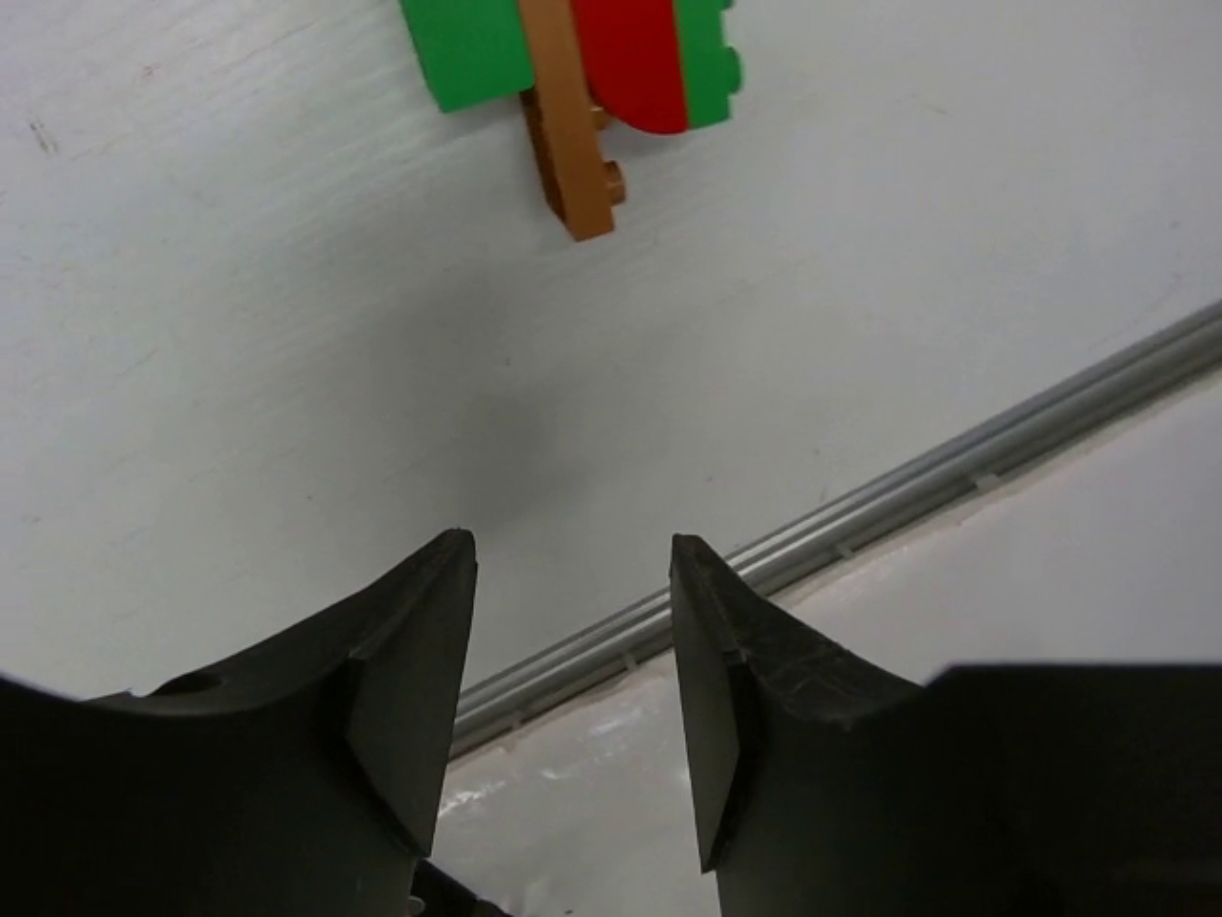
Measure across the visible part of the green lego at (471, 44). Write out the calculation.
Actual span ≈ 2.0 cm
Opposite edges: (419, 58), (522, 32)
Span in pixels = √((522 - 419)² + (58 - 32)²) = 106 px
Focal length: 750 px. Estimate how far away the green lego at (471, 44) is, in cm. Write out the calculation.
Depth = focal length × actual span / span in pixels = 750 × 2.0 / 106 = 14.2 cm
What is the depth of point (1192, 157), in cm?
22.7
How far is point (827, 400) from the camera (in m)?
0.243
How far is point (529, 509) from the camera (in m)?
0.236
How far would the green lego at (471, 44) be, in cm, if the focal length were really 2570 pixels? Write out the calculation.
Depth = focal length × actual span / span in pixels = 2570 × 2.0 / 106 = 48.5 cm
